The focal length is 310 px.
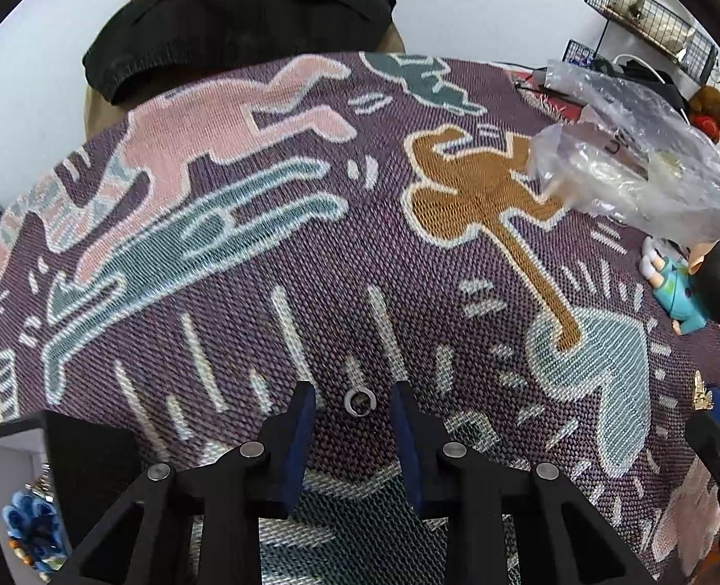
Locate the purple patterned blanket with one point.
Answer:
(246, 271)

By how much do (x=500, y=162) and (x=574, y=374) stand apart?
6.55 inches

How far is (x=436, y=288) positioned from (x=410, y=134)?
0.452 feet

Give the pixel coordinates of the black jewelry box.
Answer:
(42,469)

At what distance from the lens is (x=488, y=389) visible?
134mm

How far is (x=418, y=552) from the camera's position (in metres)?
0.096

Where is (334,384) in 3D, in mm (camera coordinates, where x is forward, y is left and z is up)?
(131, 11, -40)

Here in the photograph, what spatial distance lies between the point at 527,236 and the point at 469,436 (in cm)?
12.9

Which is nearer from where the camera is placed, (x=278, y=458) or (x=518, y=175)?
(x=278, y=458)

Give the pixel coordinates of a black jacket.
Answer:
[241, 16]

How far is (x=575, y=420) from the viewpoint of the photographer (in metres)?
0.126

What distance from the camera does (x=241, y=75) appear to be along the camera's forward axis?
21.2 centimetres

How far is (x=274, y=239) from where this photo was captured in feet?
0.545

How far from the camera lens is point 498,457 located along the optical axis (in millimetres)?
118

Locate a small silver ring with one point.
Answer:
[358, 402]

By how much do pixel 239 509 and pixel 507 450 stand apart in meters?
0.118

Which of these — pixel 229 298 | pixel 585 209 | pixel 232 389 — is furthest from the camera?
pixel 585 209

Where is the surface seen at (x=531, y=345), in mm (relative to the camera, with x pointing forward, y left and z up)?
(145, -90, -27)

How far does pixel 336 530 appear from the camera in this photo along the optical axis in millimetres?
101

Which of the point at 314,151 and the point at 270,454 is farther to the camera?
the point at 314,151

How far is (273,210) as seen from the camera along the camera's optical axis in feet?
0.580
